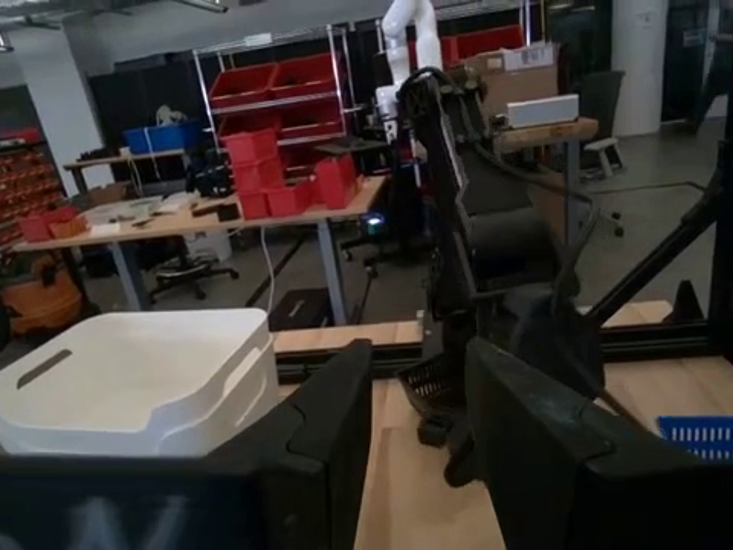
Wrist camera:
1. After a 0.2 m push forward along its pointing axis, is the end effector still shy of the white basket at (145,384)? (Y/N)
Y
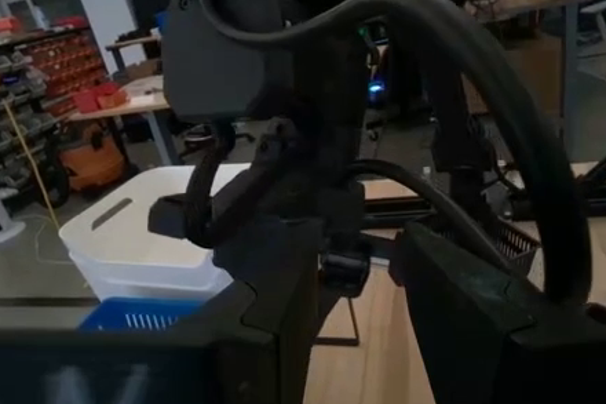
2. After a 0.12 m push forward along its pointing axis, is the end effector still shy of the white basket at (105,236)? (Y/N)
Y
